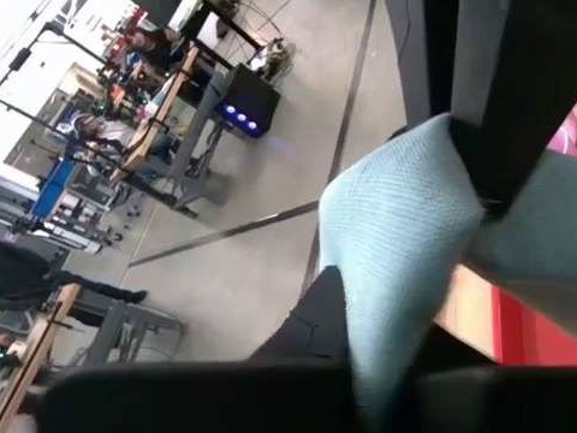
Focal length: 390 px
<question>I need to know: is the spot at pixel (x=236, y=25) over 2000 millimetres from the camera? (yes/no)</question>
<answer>yes</answer>
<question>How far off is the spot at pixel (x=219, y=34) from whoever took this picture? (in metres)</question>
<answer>Along the camera's viewing axis, the spot at pixel (x=219, y=34) is 4.451 metres out.</answer>
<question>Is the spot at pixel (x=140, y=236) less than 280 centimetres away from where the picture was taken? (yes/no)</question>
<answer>no</answer>
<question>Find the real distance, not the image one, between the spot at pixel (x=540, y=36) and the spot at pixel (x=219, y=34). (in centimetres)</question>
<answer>The distance separating the spot at pixel (x=540, y=36) and the spot at pixel (x=219, y=34) is roughly 490.3 centimetres.</answer>
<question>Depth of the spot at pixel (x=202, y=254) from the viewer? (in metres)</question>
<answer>Seen from the camera, the spot at pixel (x=202, y=254) lies at a depth of 3.448 metres.</answer>
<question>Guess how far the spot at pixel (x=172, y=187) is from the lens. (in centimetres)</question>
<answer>The spot at pixel (x=172, y=187) sits 391.2 centimetres from the camera.</answer>
